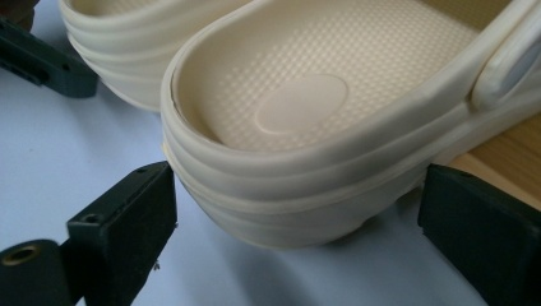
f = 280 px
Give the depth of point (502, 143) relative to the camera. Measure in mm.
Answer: 130 millimeters.
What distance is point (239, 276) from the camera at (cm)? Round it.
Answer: 12 centimeters.
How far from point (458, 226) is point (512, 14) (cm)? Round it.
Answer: 6 centimeters.
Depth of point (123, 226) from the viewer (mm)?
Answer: 63 millimeters.
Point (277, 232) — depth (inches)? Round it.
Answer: 3 inches.
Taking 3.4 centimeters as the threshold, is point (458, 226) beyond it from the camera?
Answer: Yes.
